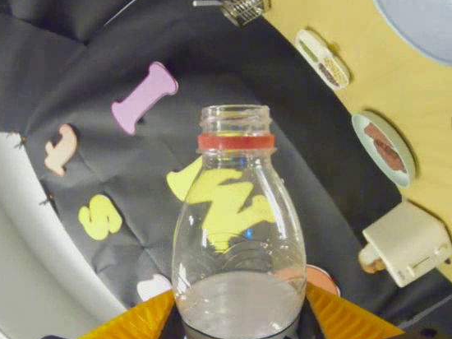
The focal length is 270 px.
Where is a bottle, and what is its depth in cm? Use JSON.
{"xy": [237, 234], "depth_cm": 9.9}
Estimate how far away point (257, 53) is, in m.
0.769
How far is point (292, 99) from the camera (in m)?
0.768
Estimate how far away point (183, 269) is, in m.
0.105
